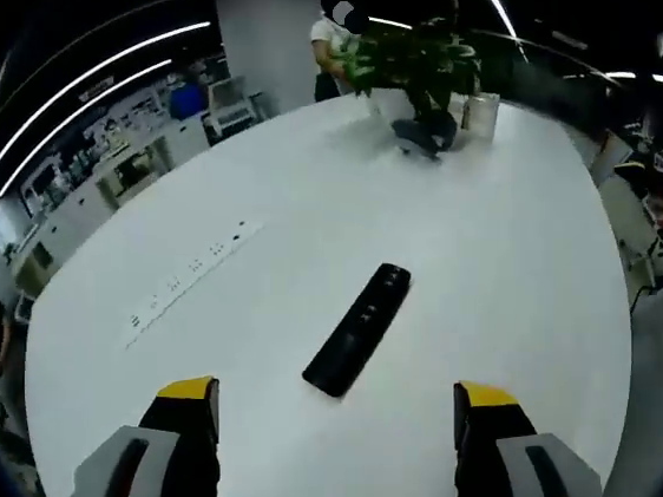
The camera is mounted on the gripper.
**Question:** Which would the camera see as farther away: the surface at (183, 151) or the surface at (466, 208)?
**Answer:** The surface at (183, 151)

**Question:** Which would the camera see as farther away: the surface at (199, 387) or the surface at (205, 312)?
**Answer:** The surface at (205, 312)

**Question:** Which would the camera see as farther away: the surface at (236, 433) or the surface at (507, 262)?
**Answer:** The surface at (507, 262)

